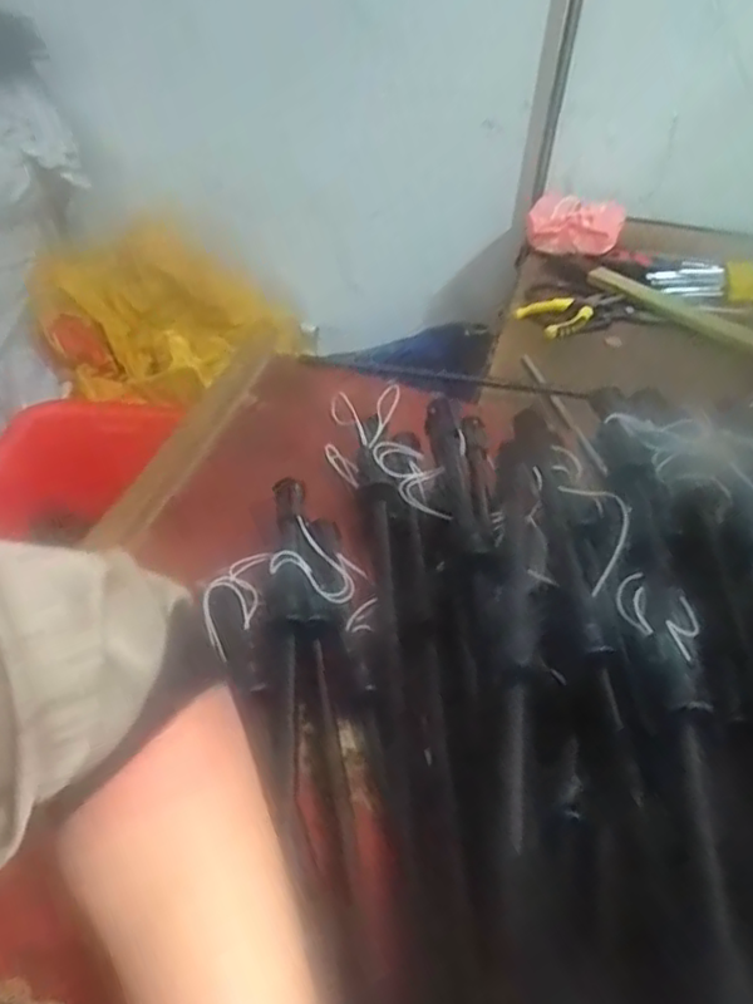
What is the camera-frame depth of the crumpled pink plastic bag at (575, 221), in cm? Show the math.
Opposite edges: (526, 221), (621, 231)
True span across the line of sight ≈ 11.8 cm
Span in pixels = √((621 − 526)² + (231 − 221)²) = 96 px
Focal length ≈ 790 px
Distance from the camera = focal length × true span / span in pixels = 790 × 11.8 / 96 = 97.1 cm
